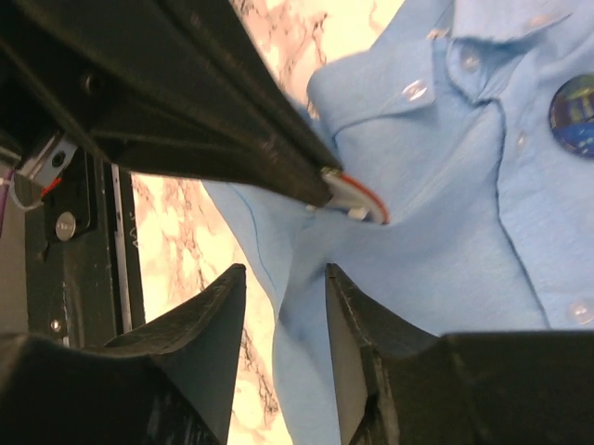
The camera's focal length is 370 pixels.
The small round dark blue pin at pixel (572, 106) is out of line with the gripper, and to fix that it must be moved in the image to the left.
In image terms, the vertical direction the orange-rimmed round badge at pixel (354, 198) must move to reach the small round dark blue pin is up.
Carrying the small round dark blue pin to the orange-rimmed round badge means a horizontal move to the left in the frame.
